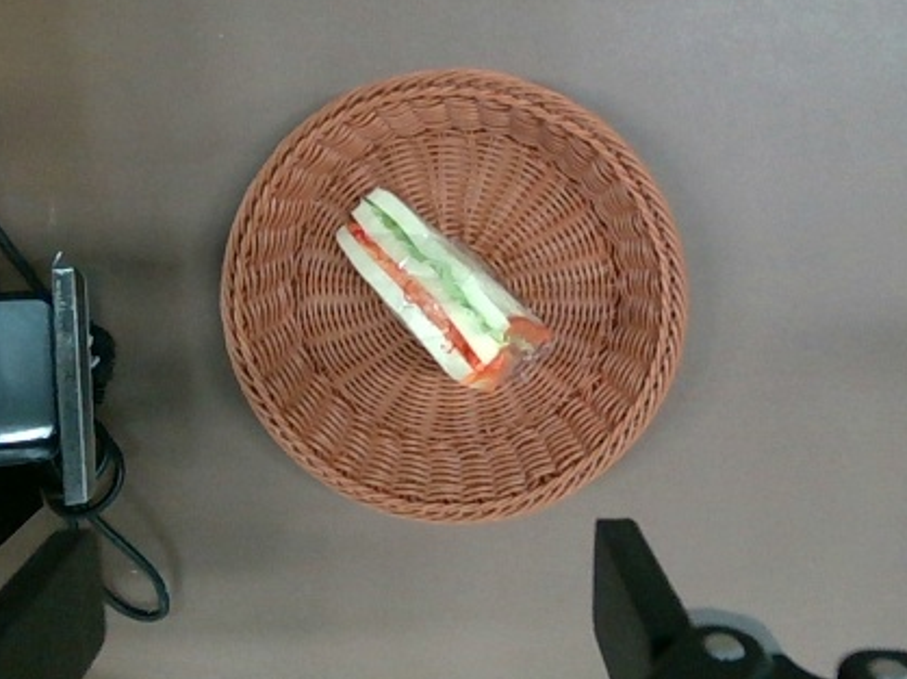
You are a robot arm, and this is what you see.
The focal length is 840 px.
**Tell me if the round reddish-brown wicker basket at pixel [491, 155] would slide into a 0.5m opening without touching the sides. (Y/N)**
Y

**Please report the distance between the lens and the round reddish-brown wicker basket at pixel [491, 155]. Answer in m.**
roughly 0.554m

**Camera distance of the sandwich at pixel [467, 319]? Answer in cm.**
roughly 46.7cm

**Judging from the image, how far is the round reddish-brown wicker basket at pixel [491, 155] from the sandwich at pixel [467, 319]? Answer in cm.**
roughly 13.4cm

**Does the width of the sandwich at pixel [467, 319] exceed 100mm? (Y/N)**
N

